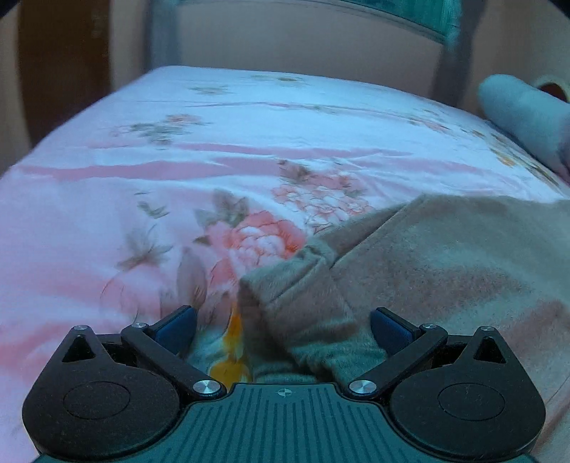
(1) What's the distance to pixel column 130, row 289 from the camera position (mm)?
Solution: 114 mm.
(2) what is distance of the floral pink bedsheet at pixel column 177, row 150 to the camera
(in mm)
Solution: 225 mm.
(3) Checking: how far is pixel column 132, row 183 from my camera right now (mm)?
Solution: 178 mm.
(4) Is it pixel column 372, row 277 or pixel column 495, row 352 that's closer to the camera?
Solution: Pixel column 495, row 352.
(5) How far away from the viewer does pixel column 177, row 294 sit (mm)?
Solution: 118 mm.
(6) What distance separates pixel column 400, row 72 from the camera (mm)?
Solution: 1195 mm.
